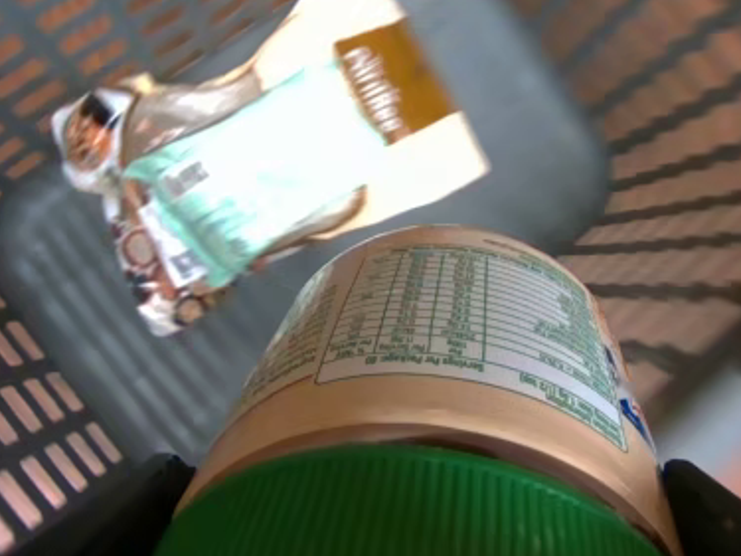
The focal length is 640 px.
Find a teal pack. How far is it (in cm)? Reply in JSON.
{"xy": [263, 171], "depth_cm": 35.1}
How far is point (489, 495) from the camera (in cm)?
6.2
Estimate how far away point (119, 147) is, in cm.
35.3
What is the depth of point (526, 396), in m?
0.074
